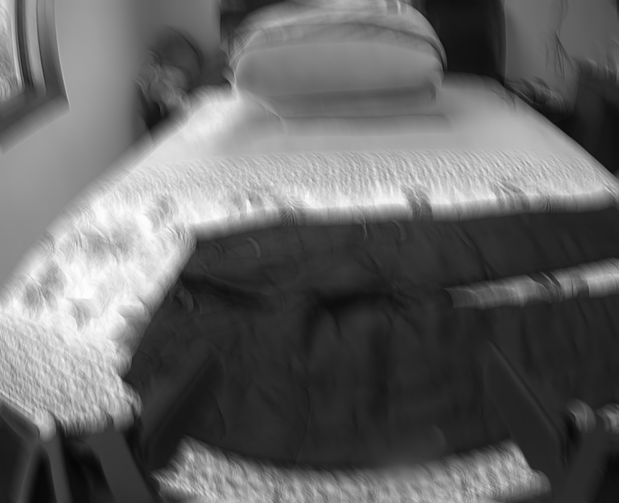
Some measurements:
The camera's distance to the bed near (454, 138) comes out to 35.6 in.
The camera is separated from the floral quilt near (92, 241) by 25.1 in.
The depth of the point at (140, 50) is 63.4 in.
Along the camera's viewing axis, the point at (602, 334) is 11.6 in out.
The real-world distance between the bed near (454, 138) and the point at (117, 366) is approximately 41.6 in.
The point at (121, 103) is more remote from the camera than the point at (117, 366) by 47.0 in.
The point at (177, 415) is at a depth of 3.1 in.
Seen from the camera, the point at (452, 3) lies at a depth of 55.1 in.
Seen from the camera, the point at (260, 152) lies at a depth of 37.6 in.
